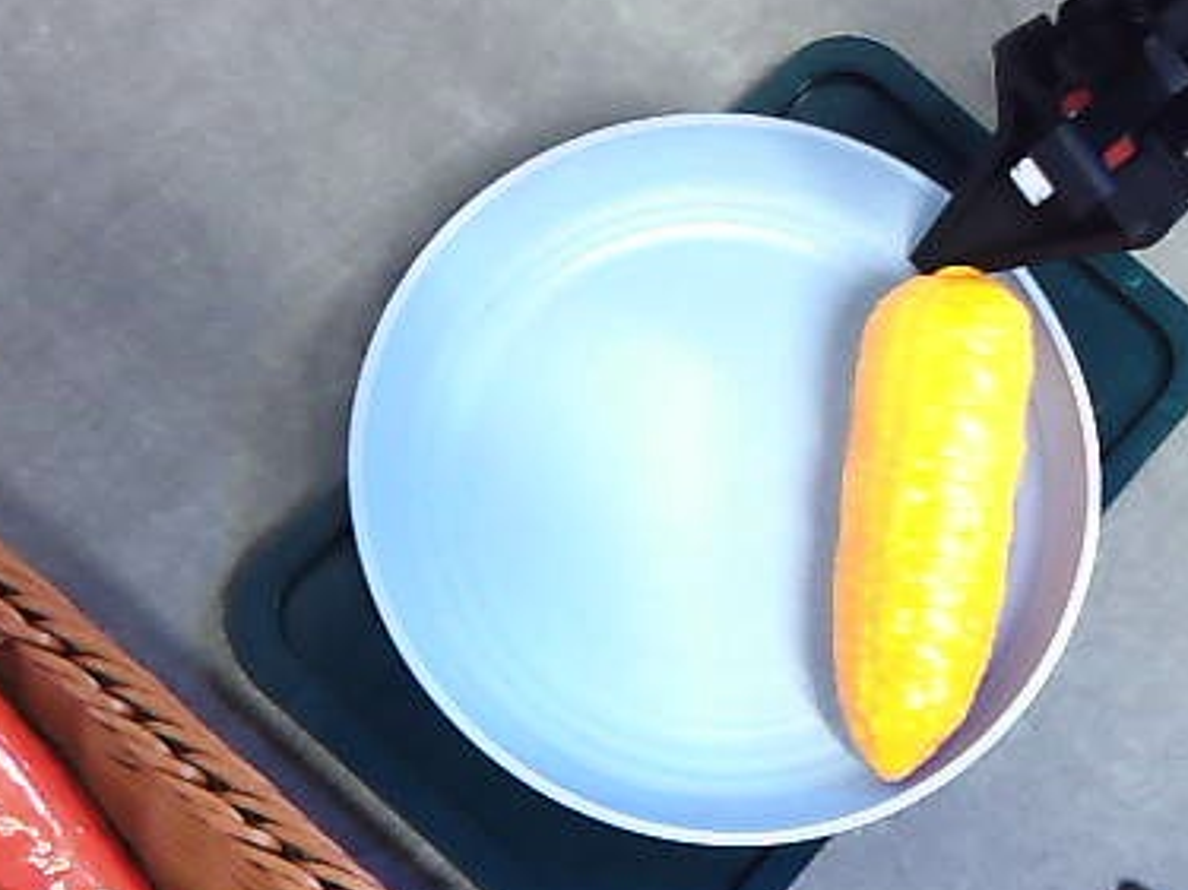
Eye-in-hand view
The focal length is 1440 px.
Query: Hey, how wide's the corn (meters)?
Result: About 0.046 metres.
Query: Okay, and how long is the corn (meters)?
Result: About 0.145 metres.
